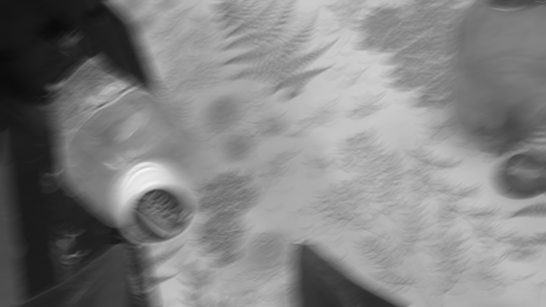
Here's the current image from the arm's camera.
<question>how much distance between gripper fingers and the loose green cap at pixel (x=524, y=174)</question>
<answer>About 0.268 meters</answer>
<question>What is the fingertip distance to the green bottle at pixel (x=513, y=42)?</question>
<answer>About 0.200 meters</answer>
